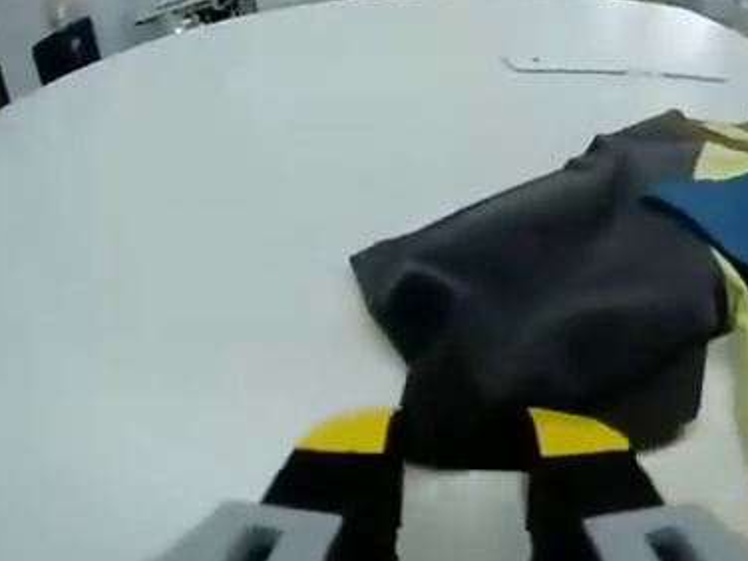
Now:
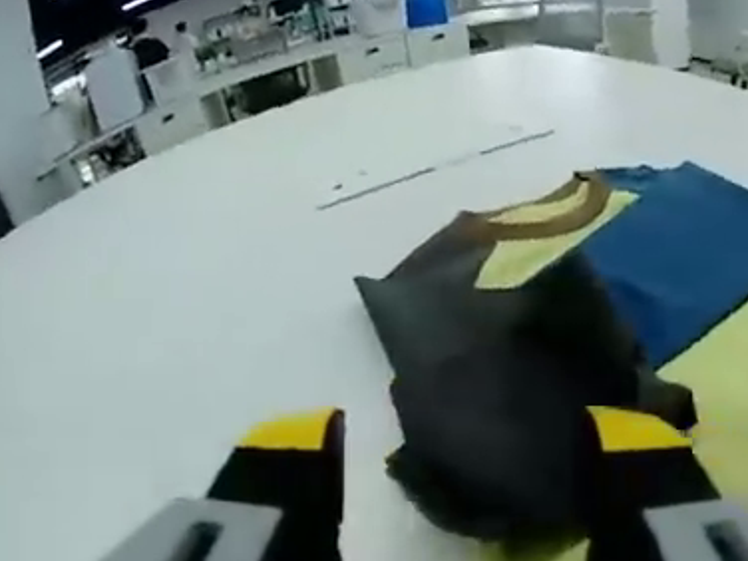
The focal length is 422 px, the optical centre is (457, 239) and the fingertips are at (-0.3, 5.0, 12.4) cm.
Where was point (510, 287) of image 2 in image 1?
[717, 180]
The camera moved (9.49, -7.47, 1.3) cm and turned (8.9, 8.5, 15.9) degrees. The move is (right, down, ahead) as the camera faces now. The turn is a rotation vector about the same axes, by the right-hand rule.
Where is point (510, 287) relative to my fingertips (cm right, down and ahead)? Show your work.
In image 1: (717, 180)
Lens distortion: too large to triangulate
Estimated depth ≈ 25.3 cm
Right of the camera = (x - centre x) × depth / focal length = (510 - 457) × 25.3 / 422 = 3.2 cm
Down from the camera = (y - centre y) × depth / focal length = (287 - 239) × 25.3 / 422 = 2.9 cm
From the fingertips = (right, down, depth) - fingertips = (3.2, 2.9, 25.3) - (-0.3, 5.0, 12.4) = (3.5, -2.1, 12.9) cm
Between the fingers? no
